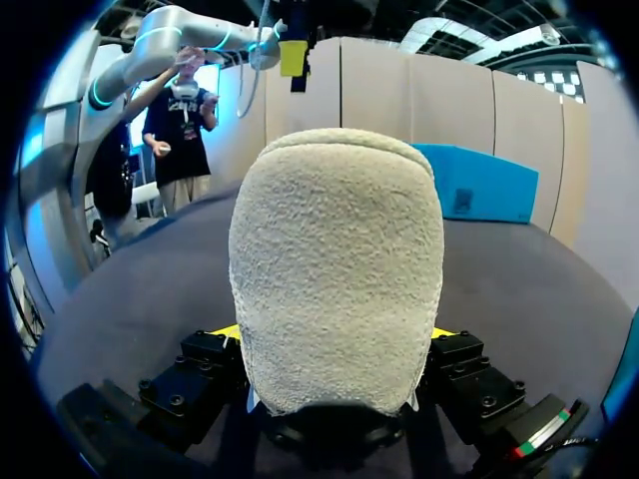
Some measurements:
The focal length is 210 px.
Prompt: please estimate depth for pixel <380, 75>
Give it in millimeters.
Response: Around 1269mm.

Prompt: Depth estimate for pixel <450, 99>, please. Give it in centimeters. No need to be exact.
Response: Its depth is about 129cm.

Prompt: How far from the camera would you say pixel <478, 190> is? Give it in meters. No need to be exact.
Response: 0.33m.

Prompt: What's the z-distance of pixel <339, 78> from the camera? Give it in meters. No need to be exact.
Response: The depth is 1.27m.

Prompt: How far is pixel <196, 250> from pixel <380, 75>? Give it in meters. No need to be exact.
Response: Estimated: 1.82m.

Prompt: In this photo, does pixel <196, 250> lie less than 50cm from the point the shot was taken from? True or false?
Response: True.

